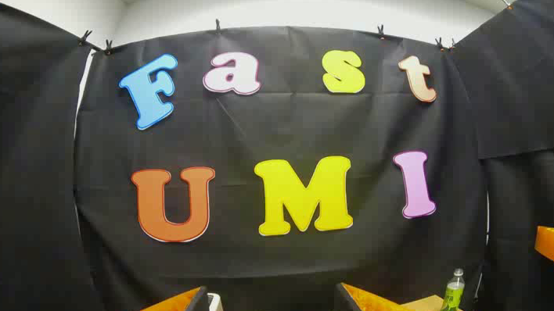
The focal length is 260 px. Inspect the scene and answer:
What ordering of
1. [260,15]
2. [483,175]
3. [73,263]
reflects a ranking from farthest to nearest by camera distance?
[260,15]
[483,175]
[73,263]

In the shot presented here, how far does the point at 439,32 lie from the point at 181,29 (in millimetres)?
1378

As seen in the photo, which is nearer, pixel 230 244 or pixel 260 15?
pixel 230 244

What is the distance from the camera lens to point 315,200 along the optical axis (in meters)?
0.805

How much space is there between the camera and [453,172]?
33.00 inches

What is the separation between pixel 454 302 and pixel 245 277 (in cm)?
69.1

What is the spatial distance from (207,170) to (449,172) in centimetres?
93.1

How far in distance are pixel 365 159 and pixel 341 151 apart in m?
0.094

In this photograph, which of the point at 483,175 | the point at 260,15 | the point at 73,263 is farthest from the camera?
the point at 260,15

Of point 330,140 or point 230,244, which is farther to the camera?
point 330,140

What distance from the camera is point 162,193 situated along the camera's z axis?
30.52 inches

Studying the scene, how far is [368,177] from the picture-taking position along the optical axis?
2.724 ft

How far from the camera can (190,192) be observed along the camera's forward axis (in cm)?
78.4

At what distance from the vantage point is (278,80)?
0.883 metres

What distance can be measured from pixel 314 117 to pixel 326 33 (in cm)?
46.7

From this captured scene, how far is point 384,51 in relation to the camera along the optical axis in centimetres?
94.5

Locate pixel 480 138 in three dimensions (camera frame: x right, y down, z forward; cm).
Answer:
(90.6, -12.1, 84.1)

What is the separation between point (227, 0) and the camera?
1158 millimetres

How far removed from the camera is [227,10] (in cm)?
113.2

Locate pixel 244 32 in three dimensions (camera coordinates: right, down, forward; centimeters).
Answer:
(-13.2, -58.8, 92.1)

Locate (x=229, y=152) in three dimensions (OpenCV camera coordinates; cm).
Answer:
(-15.7, -1.2, 81.8)

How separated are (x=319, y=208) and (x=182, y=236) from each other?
47.5cm

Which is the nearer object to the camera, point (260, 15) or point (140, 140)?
point (140, 140)
